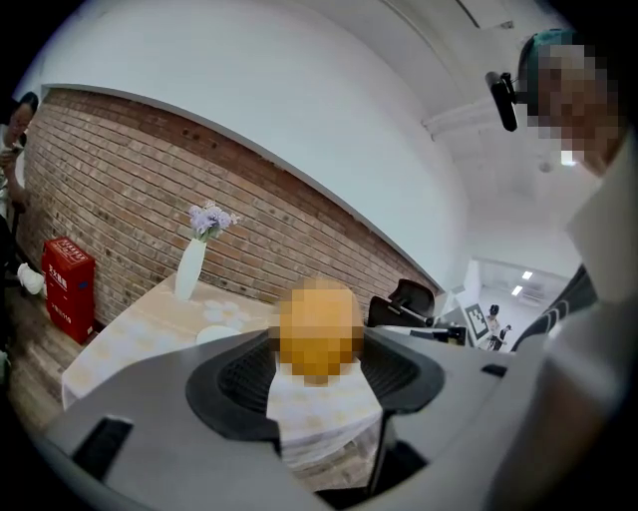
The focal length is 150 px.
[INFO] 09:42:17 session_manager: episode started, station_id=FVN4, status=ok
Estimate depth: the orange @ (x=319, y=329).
Somewhere near 8.9 cm.
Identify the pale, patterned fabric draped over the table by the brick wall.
It is a tablecloth.
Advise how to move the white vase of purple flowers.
Grip gently and avoid tipping.
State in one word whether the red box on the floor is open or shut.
Shut
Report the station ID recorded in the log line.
The station ID is FVN4.
